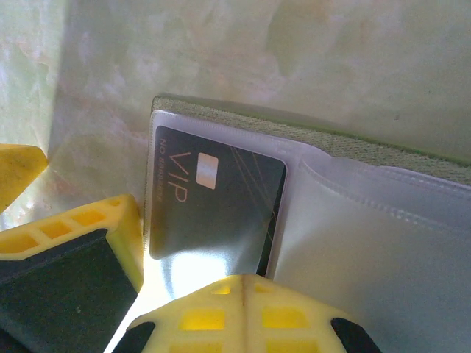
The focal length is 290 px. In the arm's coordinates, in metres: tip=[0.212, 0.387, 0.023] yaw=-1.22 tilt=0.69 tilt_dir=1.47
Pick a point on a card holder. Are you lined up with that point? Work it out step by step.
Card holder: at (309, 137)
Where the gripper would land if lowered vertically: (252, 281)
Error right in the image: about 0.019 m
Error up in the image: about 0.048 m
Image right, in the arm's axes = (cos(yaw), sin(yaw)) = (cos(-1.22), sin(-1.22)) = (0.344, -0.939)
Image up, in the arm's axes = (-sin(yaw), cos(yaw)) = (0.939, 0.344)
Move = error right * image right + error up * image up = 0.019 * (0.344, -0.939) + 0.048 * (0.939, 0.344) = (0.052, -0.001) m
Target = tip + move = (0.212, 0.387) + (0.052, -0.001) = (0.264, 0.386) m
Length of the move = sqrt(0.052^2 + (-0.001)^2) = 0.052 m
Lined up (within 0.02 m)? 0.052 >= 0.02, so no
